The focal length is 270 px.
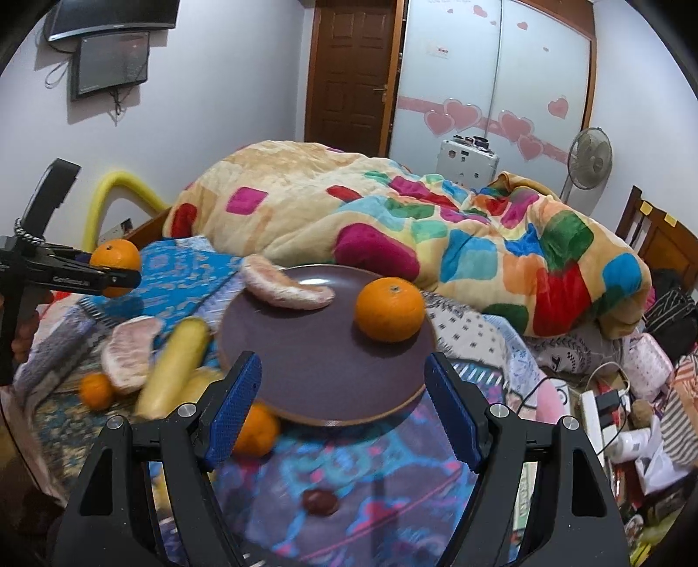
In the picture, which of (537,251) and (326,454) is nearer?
(326,454)

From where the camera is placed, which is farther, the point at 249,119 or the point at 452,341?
the point at 249,119

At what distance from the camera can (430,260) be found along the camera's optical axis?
46.9 centimetres

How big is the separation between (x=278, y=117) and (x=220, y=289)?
2396 mm

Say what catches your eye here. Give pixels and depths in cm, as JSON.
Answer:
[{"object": "pomelo segment", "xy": [286, 289], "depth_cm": 25.1}, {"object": "heaped blanket", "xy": [392, 217], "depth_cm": 55.9}, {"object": "orange", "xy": [390, 309], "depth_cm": 22.0}, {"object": "purple plate", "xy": [314, 366], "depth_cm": 21.5}]

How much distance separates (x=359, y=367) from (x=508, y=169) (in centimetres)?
201.7

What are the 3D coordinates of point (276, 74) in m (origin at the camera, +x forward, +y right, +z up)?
(1.733, -0.555, 1.860)

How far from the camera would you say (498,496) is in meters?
0.040

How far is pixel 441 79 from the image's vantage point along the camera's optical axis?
1360mm

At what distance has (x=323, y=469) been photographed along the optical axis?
15.1 centimetres

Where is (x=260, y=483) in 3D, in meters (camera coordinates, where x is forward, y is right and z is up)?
(0.136, -0.052, -0.125)

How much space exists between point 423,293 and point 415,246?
17.3 cm

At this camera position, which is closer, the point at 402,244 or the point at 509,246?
the point at 402,244

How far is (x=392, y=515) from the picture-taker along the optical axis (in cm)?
12.6

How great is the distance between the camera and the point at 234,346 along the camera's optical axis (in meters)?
0.209

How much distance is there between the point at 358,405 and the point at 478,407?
118mm

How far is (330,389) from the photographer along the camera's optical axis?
195mm

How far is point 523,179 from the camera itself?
776 mm
